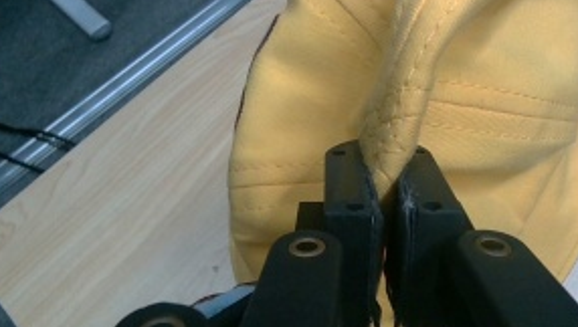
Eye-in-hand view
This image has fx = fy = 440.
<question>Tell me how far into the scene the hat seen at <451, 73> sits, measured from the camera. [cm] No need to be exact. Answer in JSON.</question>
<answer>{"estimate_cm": 11}</answer>
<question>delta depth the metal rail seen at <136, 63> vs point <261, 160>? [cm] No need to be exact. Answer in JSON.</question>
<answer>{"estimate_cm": 119}</answer>
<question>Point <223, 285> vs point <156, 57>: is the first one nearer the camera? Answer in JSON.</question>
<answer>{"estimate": true}</answer>
